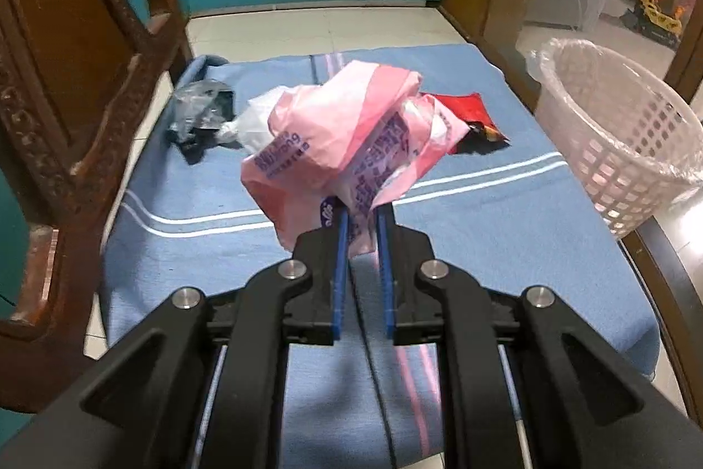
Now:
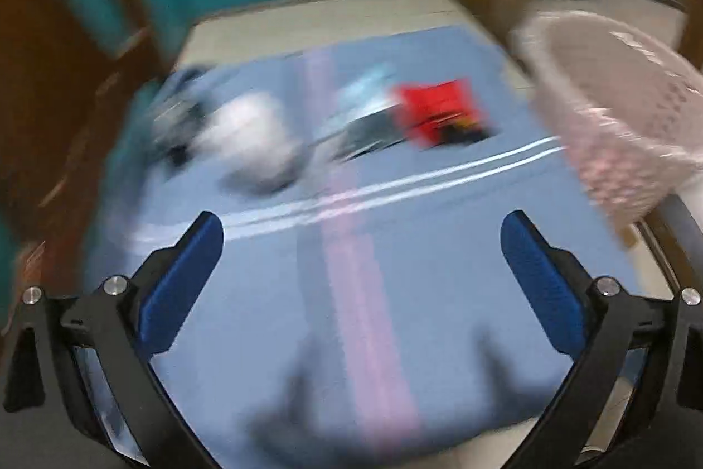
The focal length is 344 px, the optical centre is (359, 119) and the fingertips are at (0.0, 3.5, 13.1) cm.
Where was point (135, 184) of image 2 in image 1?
[155, 166]
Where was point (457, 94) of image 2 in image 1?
[479, 107]
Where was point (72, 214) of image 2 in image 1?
[101, 188]
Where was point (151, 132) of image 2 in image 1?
[179, 115]
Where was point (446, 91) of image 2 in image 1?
[469, 103]
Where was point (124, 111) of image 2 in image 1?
[153, 90]
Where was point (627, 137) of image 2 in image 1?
[626, 154]
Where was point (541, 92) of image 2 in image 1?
[544, 112]
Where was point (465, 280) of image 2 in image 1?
[493, 273]
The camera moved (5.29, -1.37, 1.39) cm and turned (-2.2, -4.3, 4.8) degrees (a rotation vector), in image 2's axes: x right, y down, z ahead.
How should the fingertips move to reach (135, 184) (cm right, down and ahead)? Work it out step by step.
Match in image 1: (155, 166)
Lens distortion: too large to triangulate
Estimated depth ≈ 26.6 cm
Right of the camera ≈ -20.9 cm
Down from the camera ≈ 6.0 cm
Offset = (right, down, depth) − fingertips = (-20.9, 6.0, 26.6) − (0.0, 3.5, 13.1) = (-20.9, 2.5, 13.5) cm
Would closing now pinch that exact spot? no
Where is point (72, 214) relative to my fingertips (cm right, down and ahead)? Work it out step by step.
Match in image 1: (101, 188)
Lens distortion: too large to triangulate
Estimated depth ≈ 16.7 cm
Right of the camera ≈ -19.8 cm
Down from the camera ≈ 6.5 cm
Offset = (right, down, depth) − fingertips = (-19.8, 6.5, 16.7) − (0.0, 3.5, 13.1) = (-19.8, 3.0, 3.6) cm
Would closing now pinch that exact spot? no
